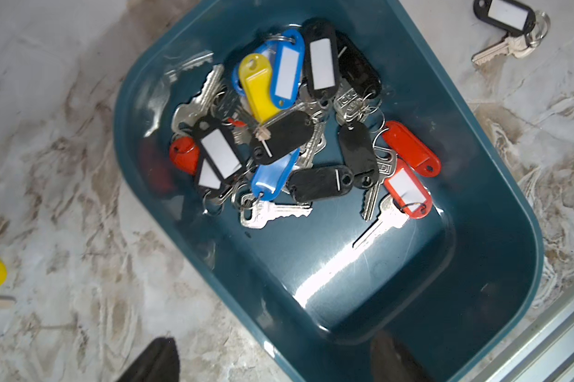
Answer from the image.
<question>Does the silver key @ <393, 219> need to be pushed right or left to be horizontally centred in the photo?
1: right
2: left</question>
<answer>2</answer>
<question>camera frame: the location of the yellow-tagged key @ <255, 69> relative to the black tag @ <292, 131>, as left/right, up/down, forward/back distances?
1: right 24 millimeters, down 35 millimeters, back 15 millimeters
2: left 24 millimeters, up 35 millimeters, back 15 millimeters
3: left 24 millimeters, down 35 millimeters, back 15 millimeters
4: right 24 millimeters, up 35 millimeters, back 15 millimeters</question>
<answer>2</answer>
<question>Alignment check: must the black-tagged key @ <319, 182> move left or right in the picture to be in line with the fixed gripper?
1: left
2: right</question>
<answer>1</answer>
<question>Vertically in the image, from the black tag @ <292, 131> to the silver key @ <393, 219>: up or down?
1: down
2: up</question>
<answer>1</answer>
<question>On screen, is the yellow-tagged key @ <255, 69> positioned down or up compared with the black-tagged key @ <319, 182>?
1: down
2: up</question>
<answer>2</answer>
